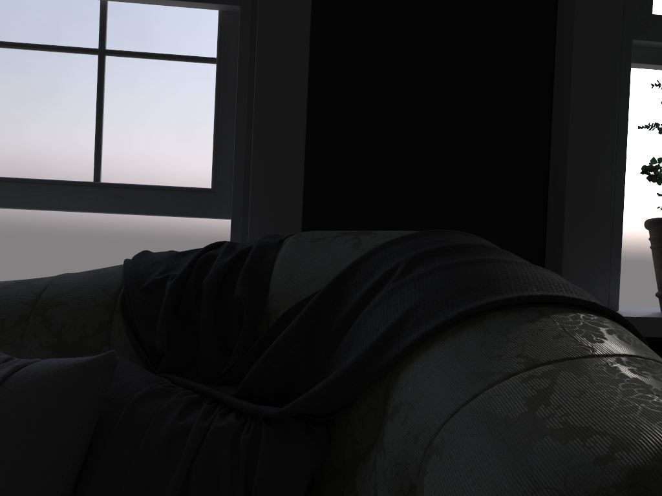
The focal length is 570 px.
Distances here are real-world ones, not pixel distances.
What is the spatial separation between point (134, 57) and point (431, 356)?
1.66 metres

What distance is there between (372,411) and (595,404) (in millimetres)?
427

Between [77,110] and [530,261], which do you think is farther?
[530,261]

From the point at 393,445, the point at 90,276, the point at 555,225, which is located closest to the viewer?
the point at 393,445

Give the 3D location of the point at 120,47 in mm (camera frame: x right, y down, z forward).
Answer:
(-727, -733, 1979)

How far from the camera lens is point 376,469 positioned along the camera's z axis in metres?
0.79

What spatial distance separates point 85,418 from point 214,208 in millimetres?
1072

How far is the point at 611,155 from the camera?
2.05 metres

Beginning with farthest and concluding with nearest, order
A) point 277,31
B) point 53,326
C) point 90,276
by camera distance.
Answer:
point 277,31
point 90,276
point 53,326

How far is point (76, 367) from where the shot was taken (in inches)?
40.3

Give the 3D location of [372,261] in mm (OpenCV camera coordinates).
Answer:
(79, 3, 1086)

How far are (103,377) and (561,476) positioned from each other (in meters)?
0.83

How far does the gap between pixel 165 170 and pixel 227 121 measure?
0.91 ft

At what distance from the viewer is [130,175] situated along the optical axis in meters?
1.99

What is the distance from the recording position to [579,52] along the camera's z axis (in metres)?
2.03

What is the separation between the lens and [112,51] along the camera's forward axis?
1.97 metres

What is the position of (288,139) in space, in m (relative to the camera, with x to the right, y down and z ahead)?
(-0.14, -0.41, 1.93)

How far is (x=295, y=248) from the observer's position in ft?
4.26

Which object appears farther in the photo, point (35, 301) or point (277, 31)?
point (277, 31)

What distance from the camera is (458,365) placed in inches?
29.0

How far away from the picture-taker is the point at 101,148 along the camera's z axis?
6.47ft

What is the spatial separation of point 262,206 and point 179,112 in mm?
459

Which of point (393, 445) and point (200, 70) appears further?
point (200, 70)
